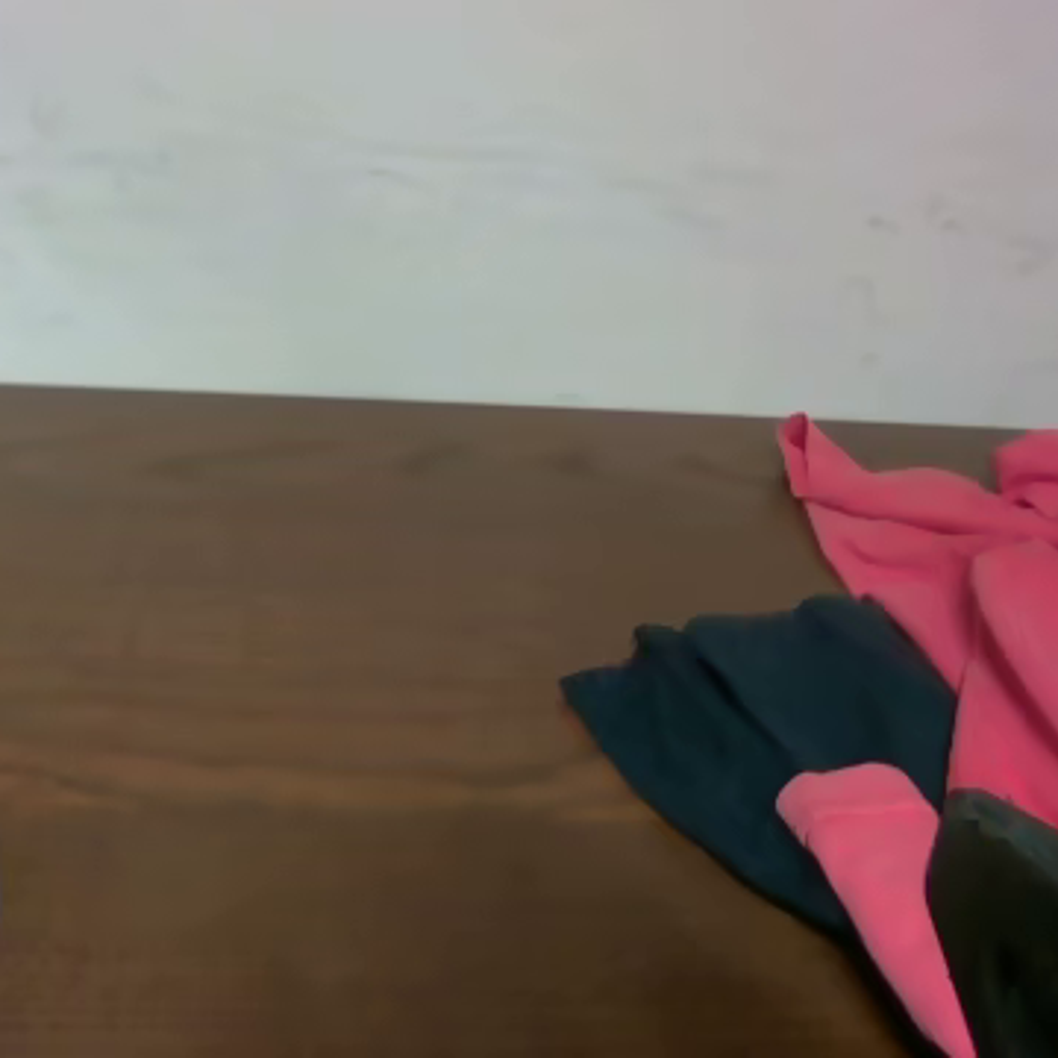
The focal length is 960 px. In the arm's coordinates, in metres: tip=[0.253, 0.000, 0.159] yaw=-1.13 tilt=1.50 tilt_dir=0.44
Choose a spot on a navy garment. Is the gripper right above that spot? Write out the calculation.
Navy garment: pixel (750, 700)
Spot straight below the gripper: below the picture
Gap right in the picture ≈ 0.111 m
Gap up in the picture ≈ 0.209 m
Picture right, in the arm's axes = (cos(yaw), sin(yaw)) = (cos(-1.13), sin(-1.13)) = (0.427, -0.904)
Picture up, in the arm's axes = (-sin(yaw), cos(yaw)) = (0.904, 0.427)
Move = gap right × picture right + gap up × picture up = 0.111 × (0.427, -0.904) + 0.209 × (0.904, 0.427) = (0.236, -0.011) m
New position = tip + move = (0.253, 0.000) + (0.236, -0.011) = (0.489, -0.011) m
Distance to move = √(0.236² + (-0.011)²) = 0.236 m
Lined up (within 0.02 m)? 0.236 ≥ 0.02, so no
